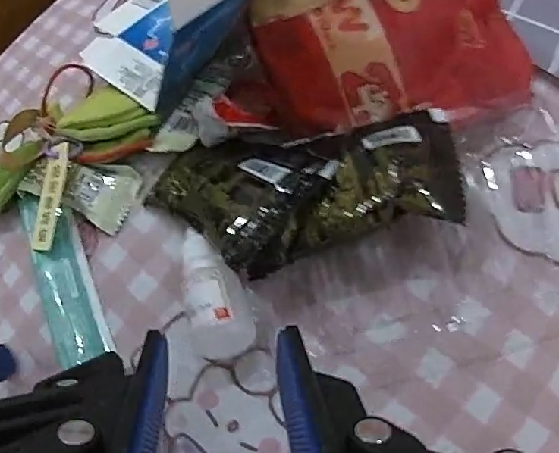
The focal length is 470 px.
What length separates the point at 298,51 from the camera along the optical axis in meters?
0.179

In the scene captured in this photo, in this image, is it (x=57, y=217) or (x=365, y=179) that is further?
(x=57, y=217)

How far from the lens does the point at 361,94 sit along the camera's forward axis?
0.190 m

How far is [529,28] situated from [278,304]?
0.203 m

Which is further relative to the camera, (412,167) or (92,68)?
(92,68)

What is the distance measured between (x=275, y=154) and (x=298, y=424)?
0.121 metres

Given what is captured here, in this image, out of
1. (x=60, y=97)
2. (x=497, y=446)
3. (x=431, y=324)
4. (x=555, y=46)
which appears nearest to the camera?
(x=497, y=446)

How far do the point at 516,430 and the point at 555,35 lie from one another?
7.97 inches

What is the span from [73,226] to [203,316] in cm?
10.8

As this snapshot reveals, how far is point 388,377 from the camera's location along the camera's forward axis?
167 millimetres

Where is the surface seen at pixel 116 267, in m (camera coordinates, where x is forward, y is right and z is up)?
(0.215, -0.078, -0.020)

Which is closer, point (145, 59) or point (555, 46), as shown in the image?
point (555, 46)

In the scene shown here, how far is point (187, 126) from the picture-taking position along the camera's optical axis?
230 millimetres

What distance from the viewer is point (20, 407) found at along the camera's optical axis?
0.105 m

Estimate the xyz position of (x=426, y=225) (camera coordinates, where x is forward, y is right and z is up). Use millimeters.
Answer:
(189, 62, 1)

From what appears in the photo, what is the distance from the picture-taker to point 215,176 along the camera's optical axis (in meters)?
0.191

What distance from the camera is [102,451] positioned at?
73 mm

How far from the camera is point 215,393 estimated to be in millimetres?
179

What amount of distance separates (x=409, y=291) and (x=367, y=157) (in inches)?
2.15

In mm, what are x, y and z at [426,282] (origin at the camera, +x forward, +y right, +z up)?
(180, 59, -22)

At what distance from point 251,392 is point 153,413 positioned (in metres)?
0.089

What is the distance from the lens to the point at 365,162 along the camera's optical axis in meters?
0.175

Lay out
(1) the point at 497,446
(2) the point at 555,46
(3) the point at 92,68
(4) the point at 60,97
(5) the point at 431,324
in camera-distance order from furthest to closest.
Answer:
(4) the point at 60,97
(3) the point at 92,68
(2) the point at 555,46
(5) the point at 431,324
(1) the point at 497,446
